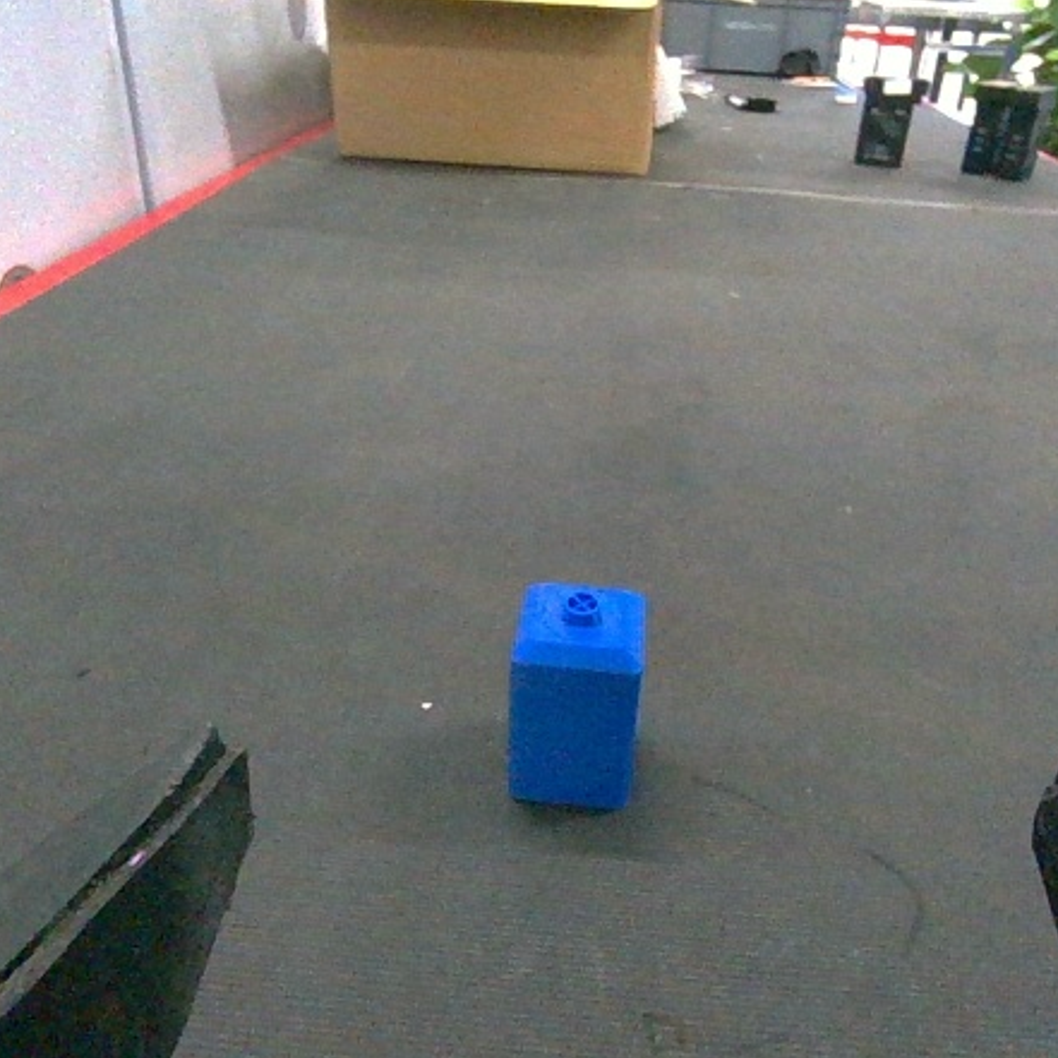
So how long's the large blue container? -> 8.1 centimetres.
How wide is the large blue container from the gripper's point of view? -> 4.3 centimetres.
